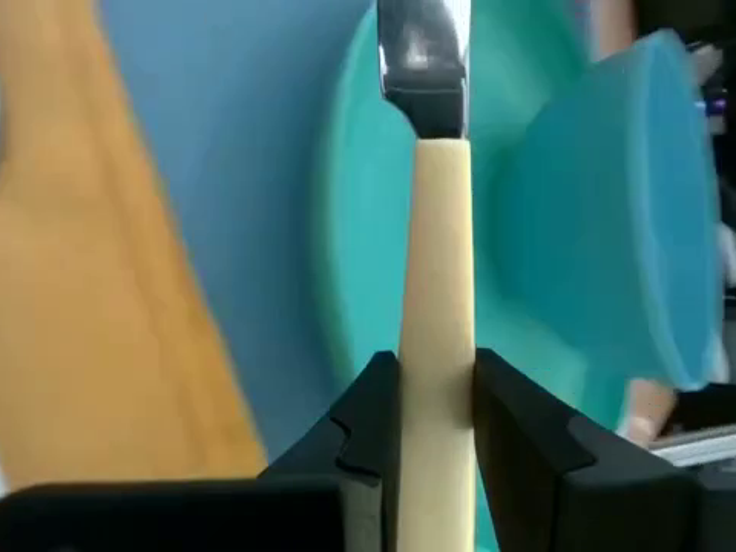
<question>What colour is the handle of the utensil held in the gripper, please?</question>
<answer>Cream, or pale yellow.</answer>
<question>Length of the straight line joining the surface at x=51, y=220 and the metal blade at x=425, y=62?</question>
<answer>Approx. 3.7 in</answer>
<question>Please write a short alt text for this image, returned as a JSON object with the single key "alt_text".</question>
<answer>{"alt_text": "A black gripper holding a metal utensil by its handle, with blurred tableware in the background"}</answer>
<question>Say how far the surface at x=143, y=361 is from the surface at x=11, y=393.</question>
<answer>Approx. 1.1 in</answer>
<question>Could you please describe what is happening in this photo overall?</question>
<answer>A dark gripper is holding a utensil with a cream handle and a shiny metal upper part, pointing away from the camera. Behind it, out of focus, are a teal plate and a light blue cup or bowl, with a blue surface and an orange-brown wooden-looking area to the left. The right edge is cluttered with dark and pale shapes that are hard to make out.</answer>
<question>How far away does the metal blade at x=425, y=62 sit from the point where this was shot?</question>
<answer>Approx. 4.1 in</answer>
